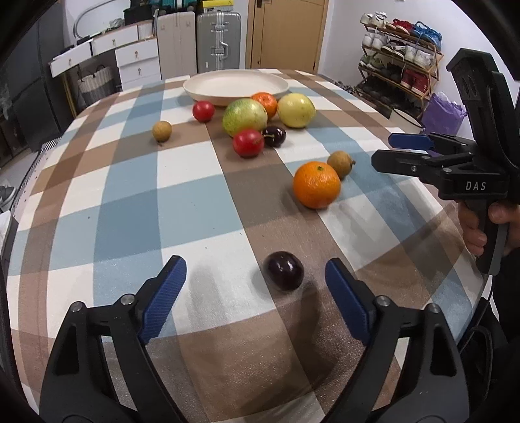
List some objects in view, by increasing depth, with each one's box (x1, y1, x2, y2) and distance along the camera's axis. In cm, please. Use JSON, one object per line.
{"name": "red tomato", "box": [233, 129, 264, 157], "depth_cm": 18.9}
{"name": "red tomato", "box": [192, 101, 215, 123], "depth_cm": 24.1}
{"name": "white plate", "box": [183, 69, 289, 106], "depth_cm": 35.1}
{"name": "shoe", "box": [367, 56, 384, 72], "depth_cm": 108.7}
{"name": "white drawer cabinet", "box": [119, 58, 161, 83], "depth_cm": 112.3}
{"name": "shoe", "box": [359, 55, 371, 67], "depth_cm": 114.7}

